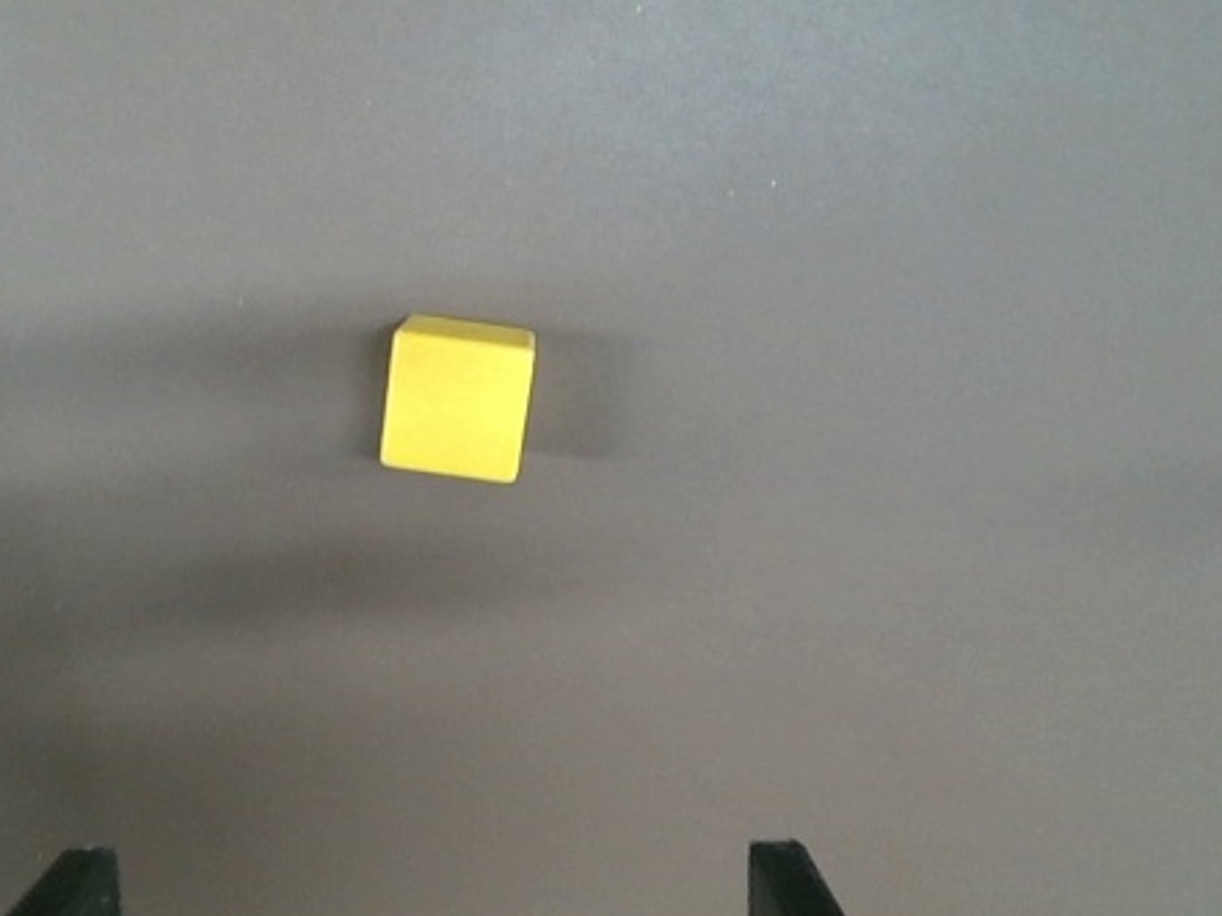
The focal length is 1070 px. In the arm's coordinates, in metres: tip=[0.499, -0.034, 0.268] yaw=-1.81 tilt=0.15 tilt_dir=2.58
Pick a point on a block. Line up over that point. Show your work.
Block: at (459, 373)
Where the gripper would land: (499, 476)
Error right in the picture ≈ -0.014 m
Error up in the picture ≈ 0.038 m
Picture right, in the arm's axes = (cos(yaw), sin(yaw)) = (cos(-1.81), sin(-1.81)) = (-0.237, -0.972)
Picture up, in the arm's axes = (-sin(yaw), cos(yaw)) = (0.972, -0.237)
Move = error right × picture right + error up × picture up = -0.014 × (-0.237, -0.972) + 0.038 × (0.972, -0.237) = (0.040, 0.005) m
Target = tip + move = (0.499, -0.034) + (0.040, 0.005) = (0.539, -0.029) m
Length of the move = √(0.040² + 0.005²) = 0.040 m
Lined up already (within 0.02 m)? 0.040 ≥ 0.02, so no
